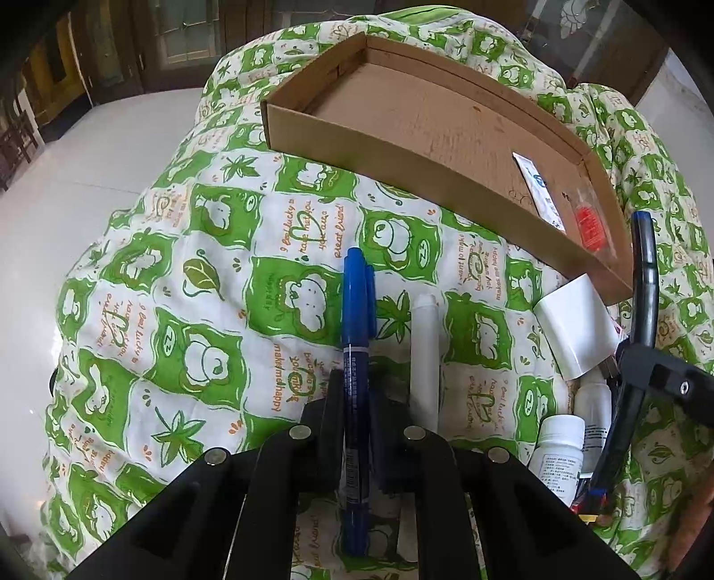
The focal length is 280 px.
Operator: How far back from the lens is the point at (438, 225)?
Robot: 146 mm
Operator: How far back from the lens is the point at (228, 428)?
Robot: 92 mm
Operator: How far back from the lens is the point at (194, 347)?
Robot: 99 mm
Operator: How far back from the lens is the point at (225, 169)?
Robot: 137 mm
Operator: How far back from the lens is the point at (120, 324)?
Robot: 94 mm
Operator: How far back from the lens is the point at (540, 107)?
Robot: 190 mm
